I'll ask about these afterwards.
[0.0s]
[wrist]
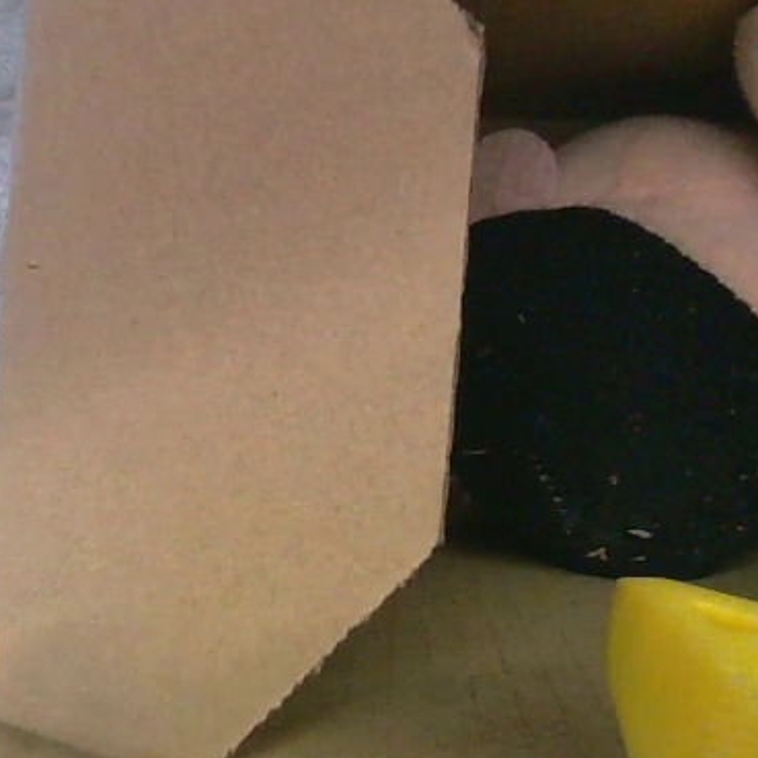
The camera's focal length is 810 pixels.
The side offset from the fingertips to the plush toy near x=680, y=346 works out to eight centimetres to the right.
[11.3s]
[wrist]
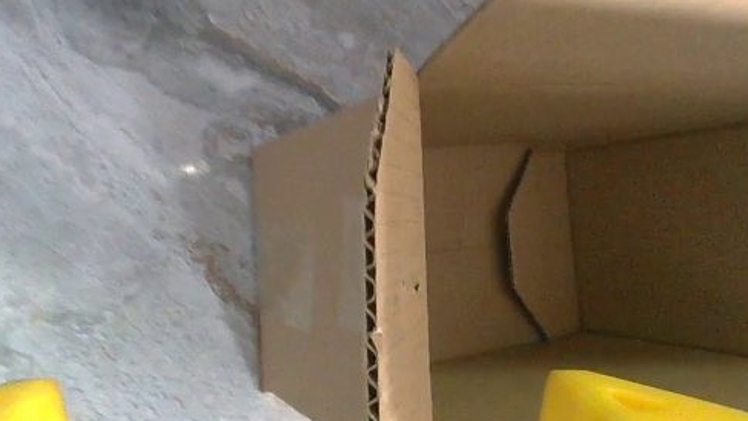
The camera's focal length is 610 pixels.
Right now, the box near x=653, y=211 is thirty-four centimetres from the gripper tips.
